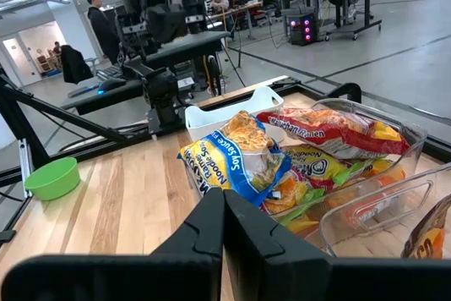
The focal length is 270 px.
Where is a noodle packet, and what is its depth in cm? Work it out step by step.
Pixel: (352, 136)
Edge pixels: (329, 153), (336, 111)
Apparent size = sqrt((336 - 329)^2 + (153 - 111)^2) = 43 px
Real size ≈ 4.6 cm
Depth = focal length * real size / apparent size = 270 * 4.6 / 43 = 28.9 cm
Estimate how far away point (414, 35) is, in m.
3.679
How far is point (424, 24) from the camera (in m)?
3.956
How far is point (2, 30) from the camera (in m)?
4.489
